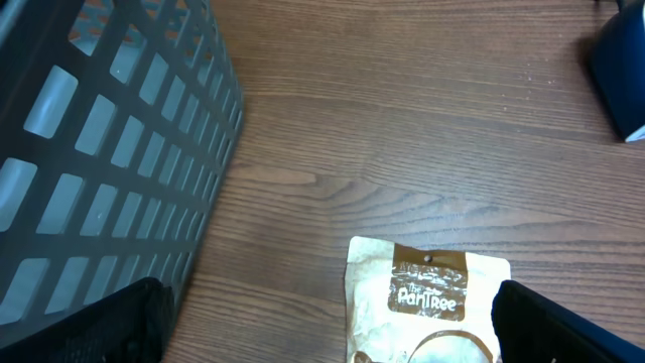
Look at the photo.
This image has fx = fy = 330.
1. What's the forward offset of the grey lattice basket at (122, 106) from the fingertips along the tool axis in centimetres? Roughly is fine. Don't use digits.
nine centimetres
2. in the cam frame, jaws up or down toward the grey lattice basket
up
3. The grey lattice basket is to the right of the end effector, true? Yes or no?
no
